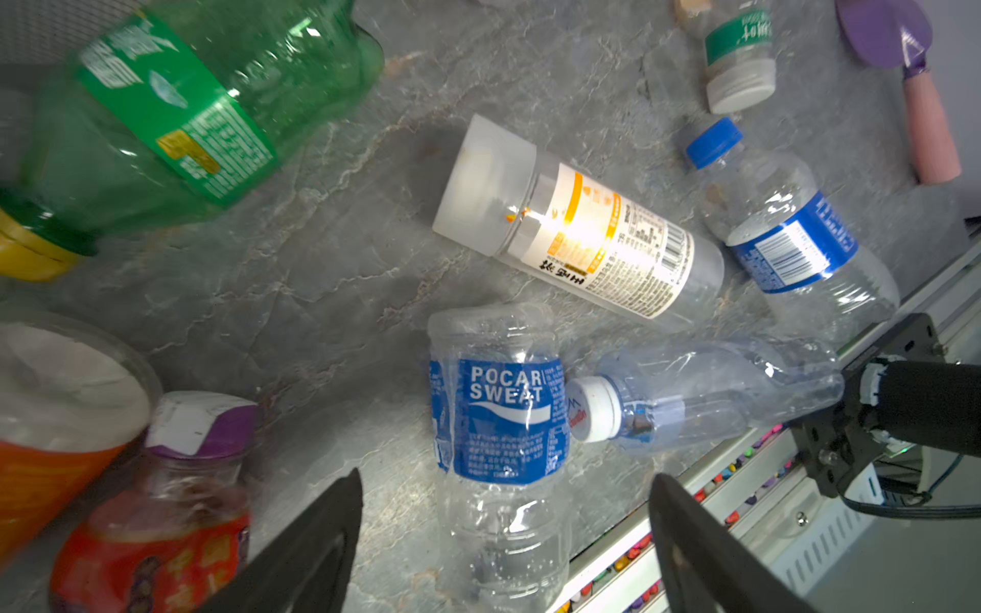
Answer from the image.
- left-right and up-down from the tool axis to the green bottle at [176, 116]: 10.9cm left, 8.8cm up
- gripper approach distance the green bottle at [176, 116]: 7.0cm
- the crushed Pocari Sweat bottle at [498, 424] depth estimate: 14.2cm
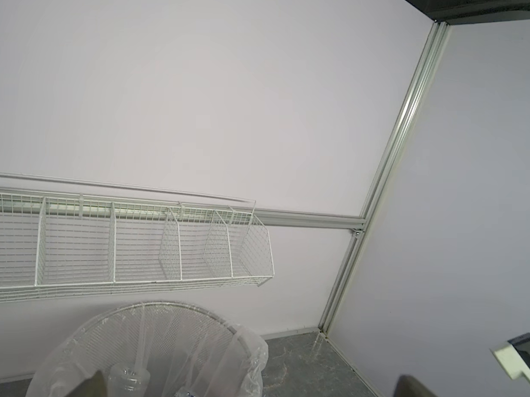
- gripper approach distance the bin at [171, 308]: 33.8cm
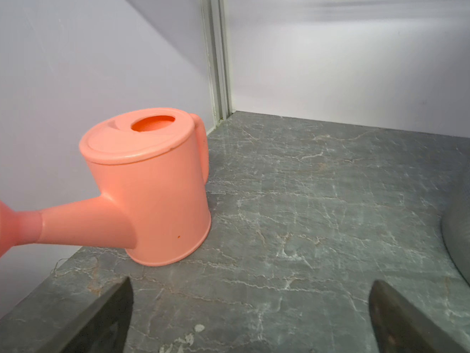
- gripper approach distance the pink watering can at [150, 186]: 10.0cm
